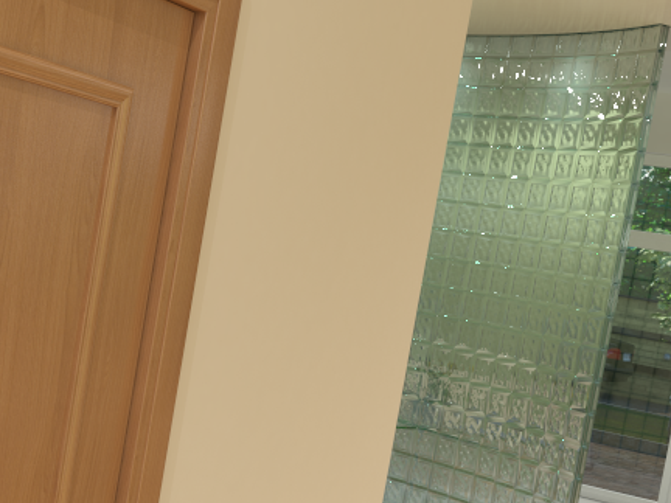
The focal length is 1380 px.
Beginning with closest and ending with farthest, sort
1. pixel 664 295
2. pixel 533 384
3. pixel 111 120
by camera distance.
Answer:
1. pixel 111 120
2. pixel 533 384
3. pixel 664 295

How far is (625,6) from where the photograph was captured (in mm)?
8114

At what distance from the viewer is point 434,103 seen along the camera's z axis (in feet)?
10.6

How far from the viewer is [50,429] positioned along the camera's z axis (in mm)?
2116

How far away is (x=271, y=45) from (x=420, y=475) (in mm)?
7371

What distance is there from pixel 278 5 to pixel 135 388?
749 mm

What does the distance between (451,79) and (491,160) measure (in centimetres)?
630

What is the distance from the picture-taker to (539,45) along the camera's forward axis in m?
9.37

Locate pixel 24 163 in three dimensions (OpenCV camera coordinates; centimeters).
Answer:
(-45, -13, 197)

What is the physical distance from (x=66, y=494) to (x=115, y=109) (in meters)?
0.62

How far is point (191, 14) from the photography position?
7.56ft

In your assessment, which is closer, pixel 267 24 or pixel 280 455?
pixel 267 24

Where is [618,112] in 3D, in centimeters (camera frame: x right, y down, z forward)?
(172, -84, 867)

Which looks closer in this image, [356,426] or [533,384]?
[356,426]

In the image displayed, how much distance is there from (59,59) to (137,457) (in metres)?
0.69

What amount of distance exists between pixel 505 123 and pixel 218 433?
23.5ft

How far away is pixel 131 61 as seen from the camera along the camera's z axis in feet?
7.12

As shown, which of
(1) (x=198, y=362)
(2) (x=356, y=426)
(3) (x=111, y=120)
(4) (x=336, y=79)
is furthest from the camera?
(2) (x=356, y=426)

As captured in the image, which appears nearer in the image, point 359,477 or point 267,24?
point 267,24

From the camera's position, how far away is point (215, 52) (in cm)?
233

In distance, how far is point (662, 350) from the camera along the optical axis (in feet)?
38.9

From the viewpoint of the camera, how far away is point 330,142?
279 centimetres

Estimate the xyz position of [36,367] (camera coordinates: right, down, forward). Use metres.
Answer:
(-0.45, 0.17, 2.06)
